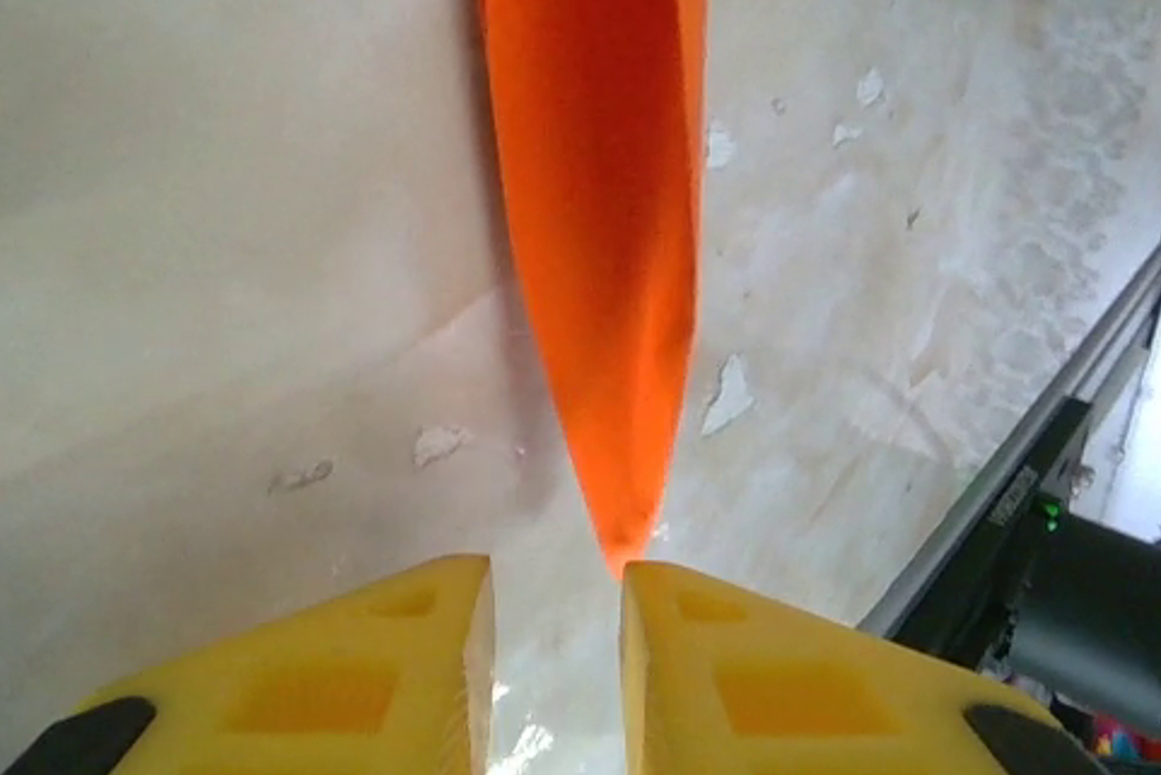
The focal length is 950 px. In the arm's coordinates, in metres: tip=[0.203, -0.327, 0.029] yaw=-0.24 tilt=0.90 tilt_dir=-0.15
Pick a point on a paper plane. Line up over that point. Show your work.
Paper plane: at (604, 107)
Going straight down, the gripper lands at: (441, 538)
Offset right in the image: about 0.012 m
Offset up in the image: about 0.046 m
Image right, in the arm's axes = (cos(yaw), sin(yaw)) = (cos(-0.24), sin(-0.24)) = (0.971, -0.238)
Image up, in the arm's axes = (-sin(yaw), cos(yaw)) = (0.238, 0.971)
Move = offset right * image right + offset up * image up = 0.012 * (0.971, -0.238) + 0.046 * (0.238, 0.971) = (0.023, 0.042) m
Target = tip + move = (0.203, -0.327) + (0.023, 0.042) = (0.226, -0.285) m
Length of the move = sqrt(0.023^2 + 0.042^2) = 0.048 m
Lined up already (within 0.02 m)? 0.048 >= 0.02, so no
